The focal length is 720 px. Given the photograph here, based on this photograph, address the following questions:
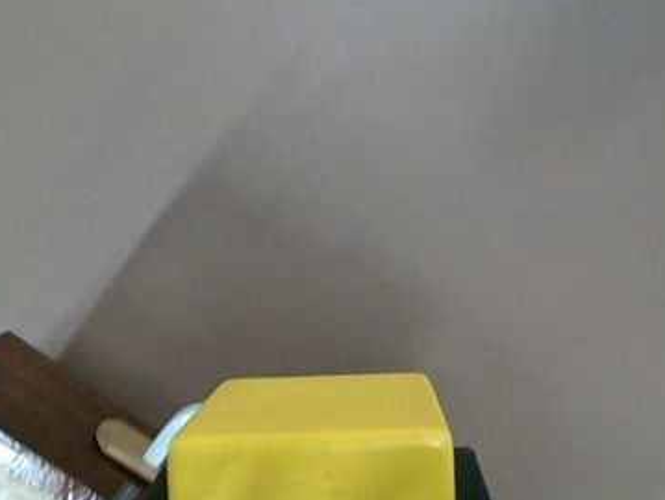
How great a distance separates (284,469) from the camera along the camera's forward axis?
12.8 cm

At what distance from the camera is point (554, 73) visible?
16.08 inches

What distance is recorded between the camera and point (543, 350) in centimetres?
43.5

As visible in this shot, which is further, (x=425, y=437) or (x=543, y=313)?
(x=543, y=313)

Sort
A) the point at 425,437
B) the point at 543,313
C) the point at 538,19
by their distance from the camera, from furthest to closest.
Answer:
1. the point at 543,313
2. the point at 538,19
3. the point at 425,437

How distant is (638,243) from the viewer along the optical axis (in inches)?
16.69

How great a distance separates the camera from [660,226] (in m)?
0.422

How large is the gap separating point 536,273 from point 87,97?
28.1 centimetres

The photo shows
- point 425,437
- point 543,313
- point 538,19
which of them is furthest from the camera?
point 543,313

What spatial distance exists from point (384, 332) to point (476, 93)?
15.2cm

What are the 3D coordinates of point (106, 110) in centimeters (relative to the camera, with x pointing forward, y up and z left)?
(41.3, 8.0, 12.9)

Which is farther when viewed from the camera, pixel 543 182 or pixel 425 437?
pixel 543 182

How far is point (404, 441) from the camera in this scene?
0.416 feet

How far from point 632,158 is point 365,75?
166mm

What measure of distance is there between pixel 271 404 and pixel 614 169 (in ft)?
1.087

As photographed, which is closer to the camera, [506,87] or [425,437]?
[425,437]

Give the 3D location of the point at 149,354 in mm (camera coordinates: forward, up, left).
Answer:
(436, -62, 109)

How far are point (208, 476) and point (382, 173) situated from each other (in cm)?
30.6

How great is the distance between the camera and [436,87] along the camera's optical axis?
0.410m

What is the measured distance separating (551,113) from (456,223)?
0.278 feet

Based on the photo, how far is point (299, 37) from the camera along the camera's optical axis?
1.333 ft

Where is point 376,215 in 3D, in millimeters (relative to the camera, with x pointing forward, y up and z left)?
(422, 20, -27)

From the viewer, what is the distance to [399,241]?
0.425m
